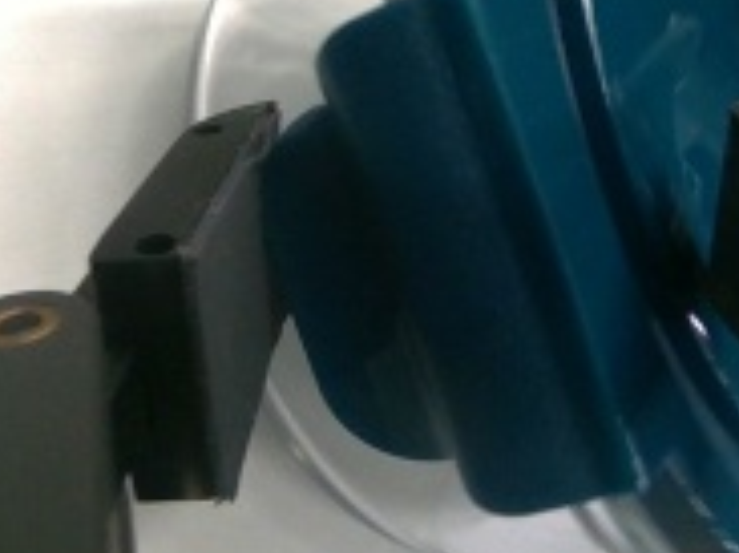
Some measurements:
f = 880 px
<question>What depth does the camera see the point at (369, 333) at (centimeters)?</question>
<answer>11.1 cm from the camera.</answer>
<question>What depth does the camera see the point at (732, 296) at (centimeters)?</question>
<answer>10.6 cm from the camera.</answer>
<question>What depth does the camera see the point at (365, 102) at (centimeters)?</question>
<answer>9.2 cm from the camera.</answer>
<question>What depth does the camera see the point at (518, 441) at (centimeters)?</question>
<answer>9.7 cm from the camera.</answer>
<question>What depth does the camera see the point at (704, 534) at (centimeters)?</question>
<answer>10.5 cm from the camera.</answer>
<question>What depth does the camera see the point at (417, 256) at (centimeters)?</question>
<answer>9.3 cm from the camera.</answer>
